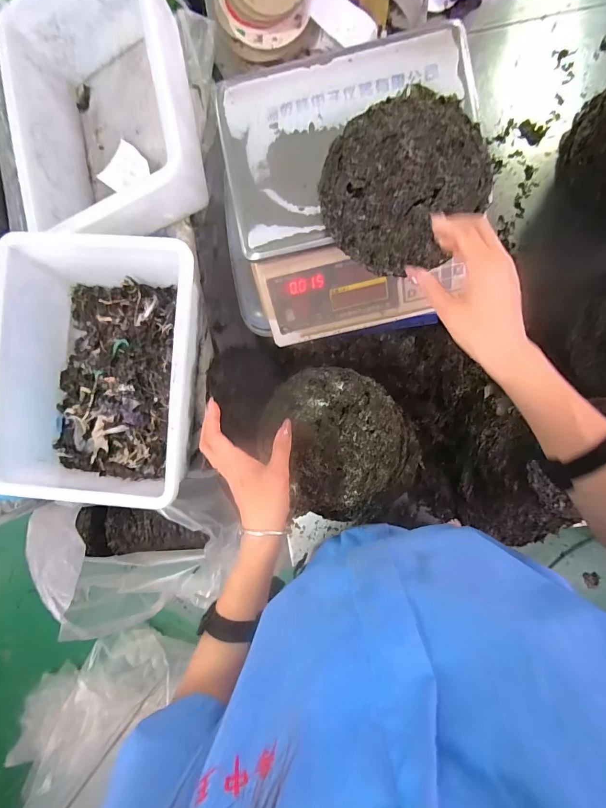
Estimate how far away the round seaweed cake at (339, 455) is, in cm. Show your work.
Edges: (258, 449), (420, 449)
Real size: about 22.7 cm
Size in the image = 420 - 258 = 162 px
Focal length: about 380 px
Distance from the camera = focal length * real size / size in the image = 380 * 22.7 / 162 = 53.2 cm
